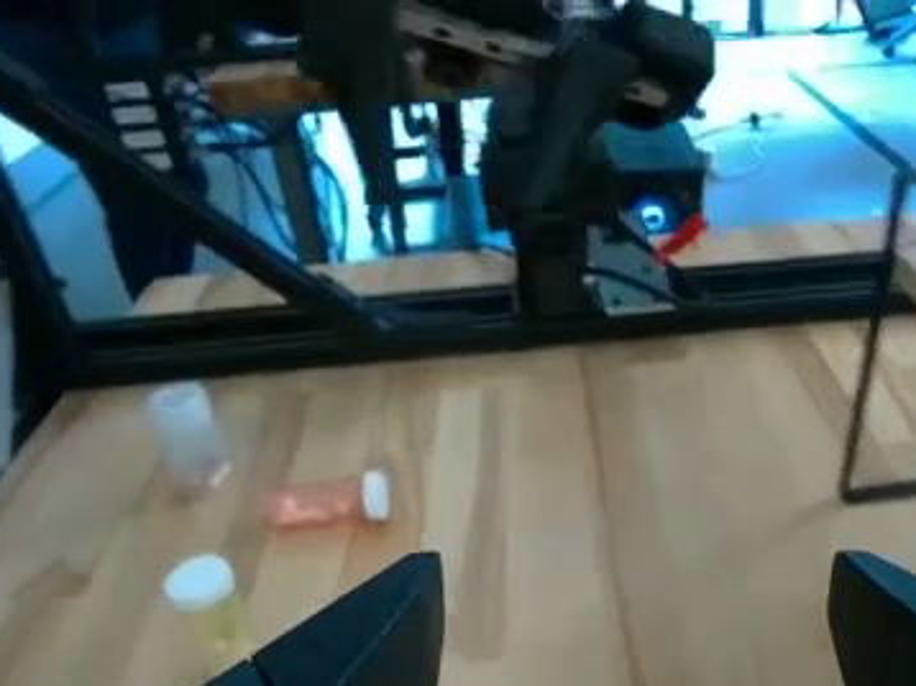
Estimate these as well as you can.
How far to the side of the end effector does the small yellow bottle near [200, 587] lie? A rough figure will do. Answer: Left: 7 inches
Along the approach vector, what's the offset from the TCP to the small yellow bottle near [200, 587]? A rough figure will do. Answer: 8 inches
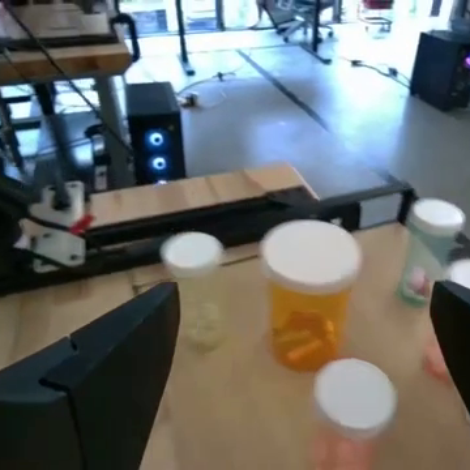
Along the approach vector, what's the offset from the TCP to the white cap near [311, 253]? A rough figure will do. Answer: 3 inches
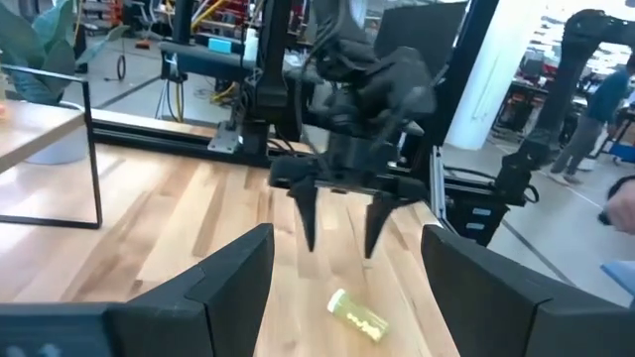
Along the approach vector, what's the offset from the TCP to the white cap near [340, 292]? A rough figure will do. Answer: 8 inches
